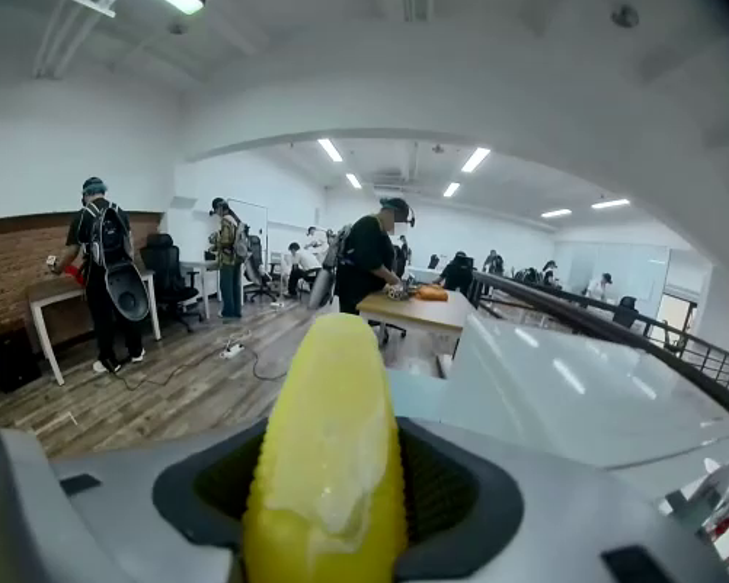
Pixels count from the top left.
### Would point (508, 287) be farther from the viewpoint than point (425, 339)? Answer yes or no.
no

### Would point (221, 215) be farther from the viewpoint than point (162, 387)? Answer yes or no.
yes

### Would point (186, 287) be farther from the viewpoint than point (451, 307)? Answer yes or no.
yes

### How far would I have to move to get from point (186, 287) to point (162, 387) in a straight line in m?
1.37 m

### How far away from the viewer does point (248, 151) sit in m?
3.28 m

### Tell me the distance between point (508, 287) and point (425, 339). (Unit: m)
1.71 m

